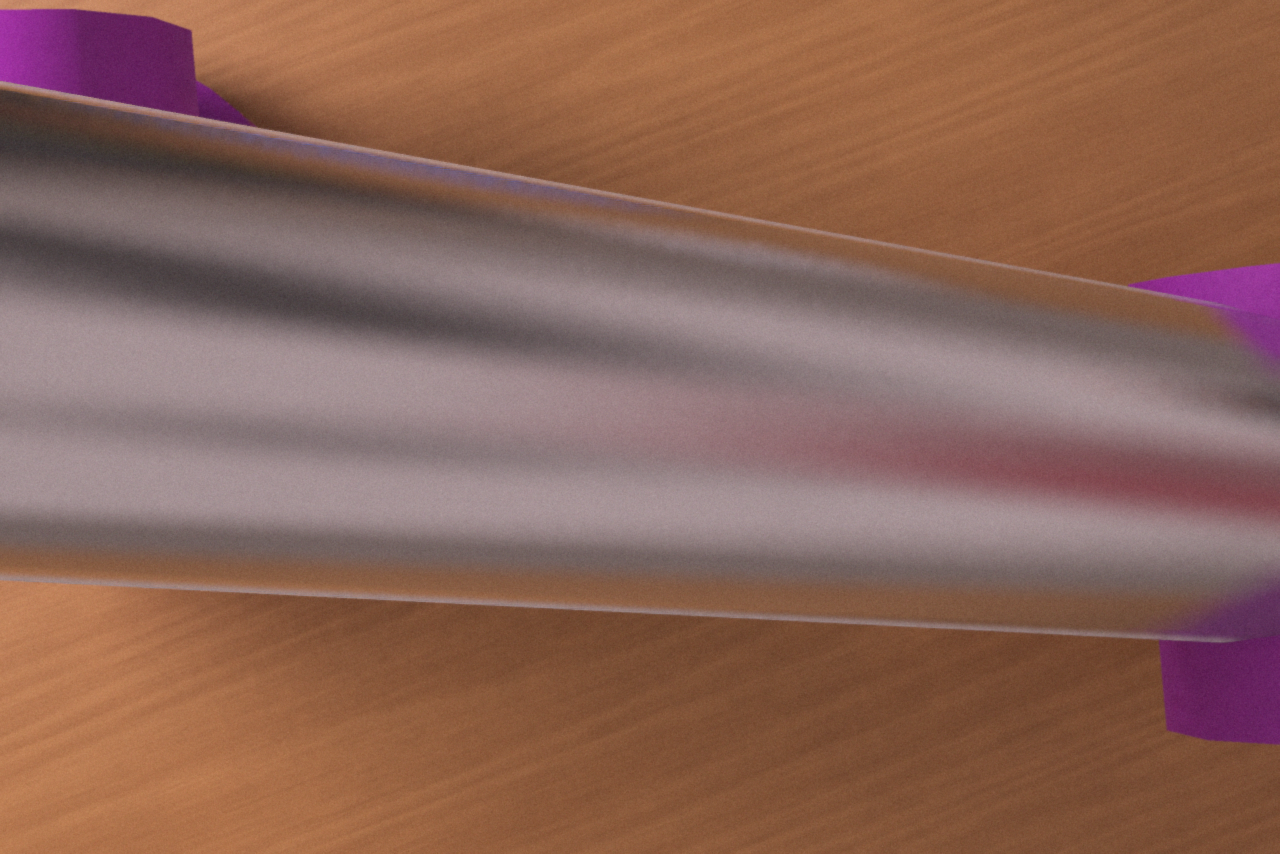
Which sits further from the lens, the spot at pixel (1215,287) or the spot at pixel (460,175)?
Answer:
the spot at pixel (1215,287)
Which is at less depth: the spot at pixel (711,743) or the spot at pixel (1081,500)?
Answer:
the spot at pixel (1081,500)
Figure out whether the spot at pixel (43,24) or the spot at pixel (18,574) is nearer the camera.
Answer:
the spot at pixel (18,574)
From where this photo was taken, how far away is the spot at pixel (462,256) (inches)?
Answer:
13.6 inches
